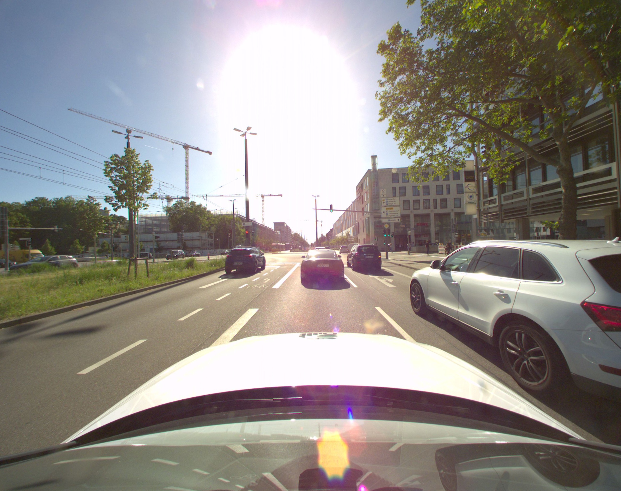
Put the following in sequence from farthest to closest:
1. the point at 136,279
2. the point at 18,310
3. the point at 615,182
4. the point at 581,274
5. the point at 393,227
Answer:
the point at 393,227
the point at 615,182
the point at 136,279
the point at 18,310
the point at 581,274

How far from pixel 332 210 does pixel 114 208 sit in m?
18.9

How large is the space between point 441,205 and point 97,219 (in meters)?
64.8

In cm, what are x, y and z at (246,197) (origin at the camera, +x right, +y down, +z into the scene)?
(-754, -508, 2569)

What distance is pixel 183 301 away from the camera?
6.68 m

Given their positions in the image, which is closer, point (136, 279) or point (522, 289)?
point (522, 289)

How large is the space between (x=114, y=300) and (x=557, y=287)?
9.70 meters

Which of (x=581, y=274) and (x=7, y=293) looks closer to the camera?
(x=581, y=274)

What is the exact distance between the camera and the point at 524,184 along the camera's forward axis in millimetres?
19119

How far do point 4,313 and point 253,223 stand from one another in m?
21.0

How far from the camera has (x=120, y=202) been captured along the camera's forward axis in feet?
33.6

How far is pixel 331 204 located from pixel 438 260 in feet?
71.6

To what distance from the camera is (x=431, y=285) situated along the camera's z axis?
458 centimetres

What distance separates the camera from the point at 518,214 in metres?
19.0

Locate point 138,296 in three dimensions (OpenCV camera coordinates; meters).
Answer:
(-5.63, 1.66, 7.42)

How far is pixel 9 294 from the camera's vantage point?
24.3 feet

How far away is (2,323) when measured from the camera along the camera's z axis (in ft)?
15.0

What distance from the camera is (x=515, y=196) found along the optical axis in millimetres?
19129

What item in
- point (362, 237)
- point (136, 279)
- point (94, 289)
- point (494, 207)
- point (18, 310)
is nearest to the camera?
point (18, 310)

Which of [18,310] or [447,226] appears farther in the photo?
[447,226]

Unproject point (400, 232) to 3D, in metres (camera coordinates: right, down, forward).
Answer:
(23.14, -3.17, 62.83)

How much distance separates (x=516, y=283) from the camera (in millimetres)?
2683

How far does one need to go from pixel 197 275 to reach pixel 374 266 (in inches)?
400
